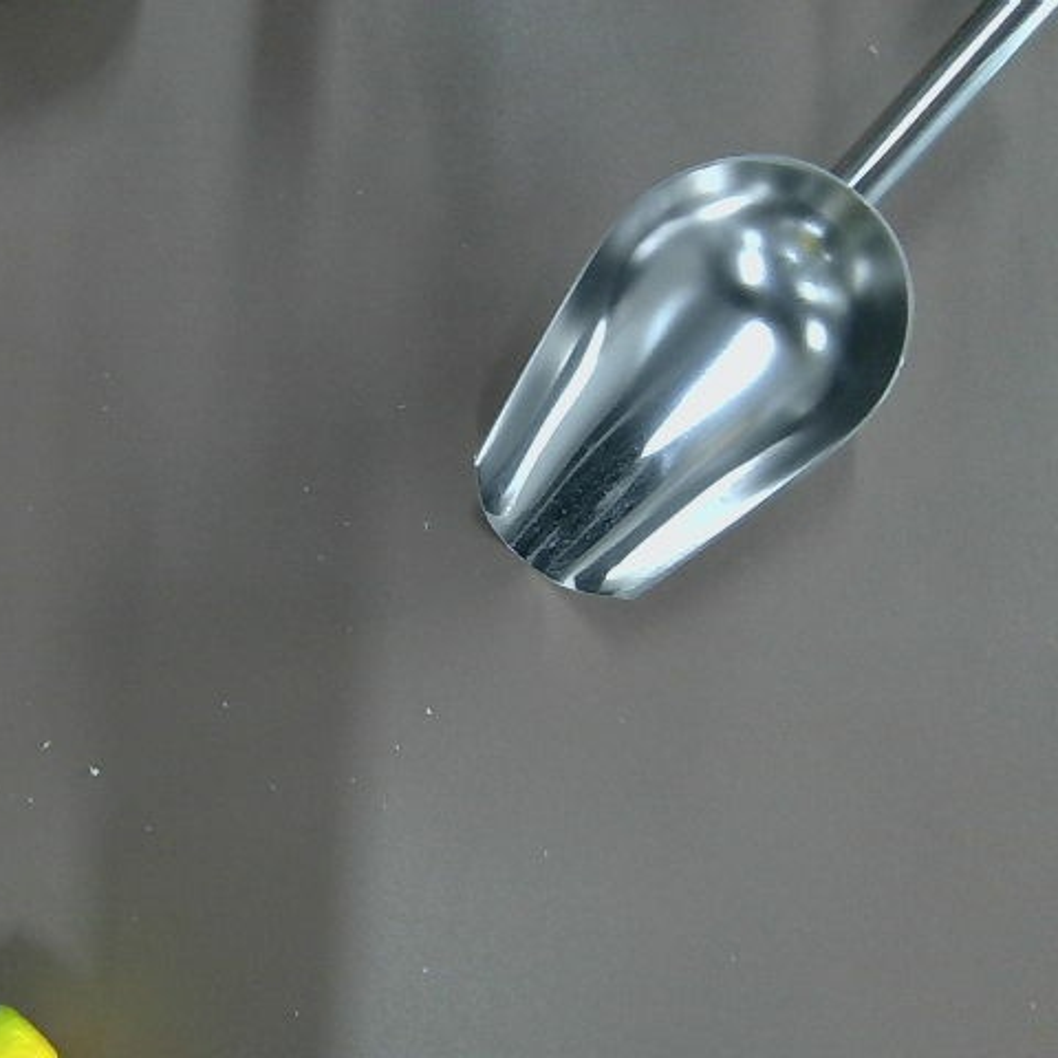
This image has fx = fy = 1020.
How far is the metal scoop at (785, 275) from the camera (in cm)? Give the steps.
Physical size ~ 8.8 cm
Edge pixels: (654, 188), (902, 353)
Apparent size = sqrt((902 - 654)**2 + (353 - 188)**2) = 298 px
Distance from the camera = focal length * physical size / apparent size = 1020 * 8.8 / 298 = 30.1 cm
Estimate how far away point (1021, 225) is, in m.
0.340
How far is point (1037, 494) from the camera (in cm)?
33.5
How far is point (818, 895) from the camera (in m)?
0.334
